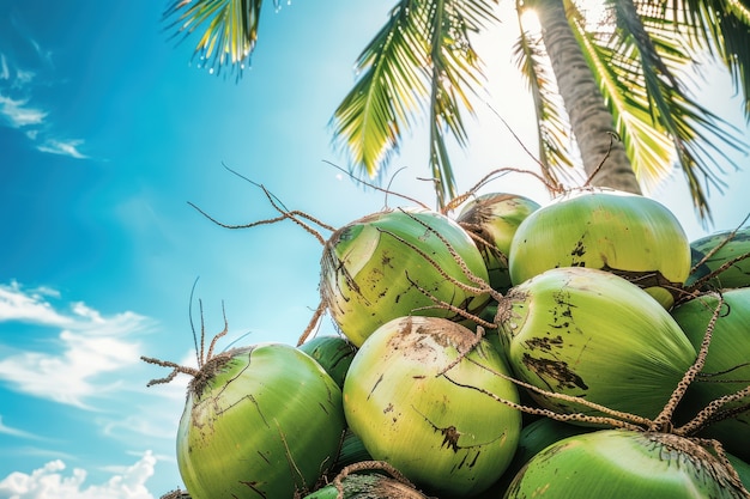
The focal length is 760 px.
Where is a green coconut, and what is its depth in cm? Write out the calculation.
Pixel: (593, 341)
Edge pixels: (500, 308), (682, 372)
Size in the image = √((682 - 500)² + (372 - 308)²) = 193 px
Physical size ≈ 20.8 cm
Distance from the camera = focal length × physical size / size in the image = 760 × 20.8 / 193 = 81.9 cm
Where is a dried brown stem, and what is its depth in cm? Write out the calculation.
Pixel: (689, 375)
Edge pixels: (659, 430), (723, 297)
Size in the image = √((723 - 659)² + (430 - 297)²) = 148 px
Physical size ≈ 14.6 cm
Distance from the camera = focal length × physical size / size in the image = 760 × 14.6 / 148 = 75.0 cm
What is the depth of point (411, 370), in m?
0.831
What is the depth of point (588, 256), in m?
0.915
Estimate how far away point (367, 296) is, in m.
0.993
